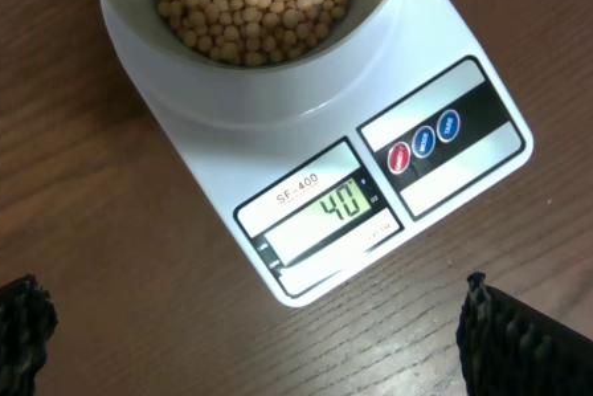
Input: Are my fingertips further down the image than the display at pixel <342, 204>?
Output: Yes.
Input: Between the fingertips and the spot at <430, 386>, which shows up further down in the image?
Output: The spot at <430, 386>.
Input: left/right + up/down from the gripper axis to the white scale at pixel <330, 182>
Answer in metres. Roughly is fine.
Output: 0.04 m to the right, 0.03 m down.
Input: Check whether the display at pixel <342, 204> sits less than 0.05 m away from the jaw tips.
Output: No.
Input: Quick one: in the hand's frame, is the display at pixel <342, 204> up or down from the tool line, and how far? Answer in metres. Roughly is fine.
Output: 0.04 m down.
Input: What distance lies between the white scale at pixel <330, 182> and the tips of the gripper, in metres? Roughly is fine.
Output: 0.12 m.
